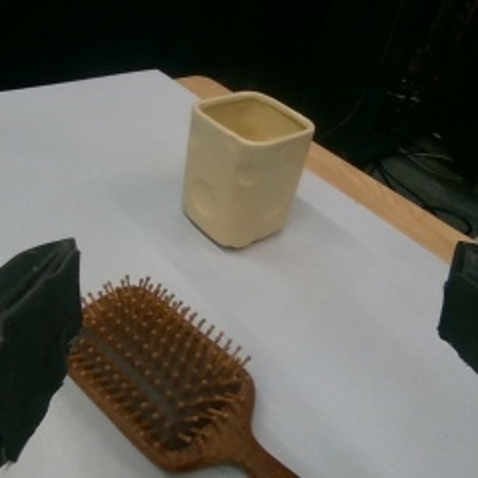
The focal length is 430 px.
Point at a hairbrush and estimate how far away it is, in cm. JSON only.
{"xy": [162, 375], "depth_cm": 25.1}
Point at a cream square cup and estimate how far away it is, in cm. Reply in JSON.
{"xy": [230, 200], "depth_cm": 34.5}
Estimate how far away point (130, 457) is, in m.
0.242
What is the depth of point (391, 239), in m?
0.429
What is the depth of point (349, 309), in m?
0.350
